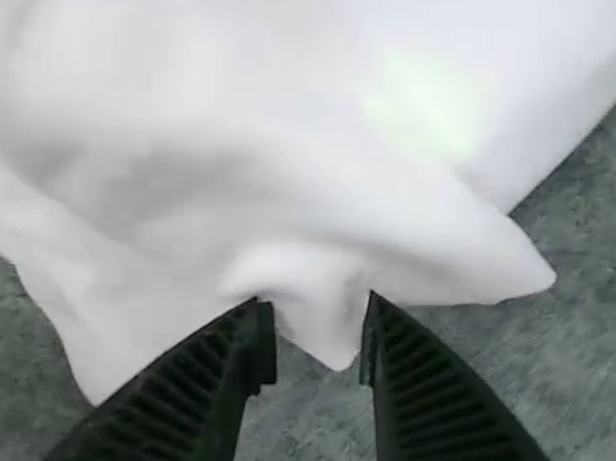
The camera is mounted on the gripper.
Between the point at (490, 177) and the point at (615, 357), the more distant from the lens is the point at (615, 357).
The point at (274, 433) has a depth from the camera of 0.17 m.
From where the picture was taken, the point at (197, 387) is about 0.10 m away.
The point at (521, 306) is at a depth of 0.15 m.
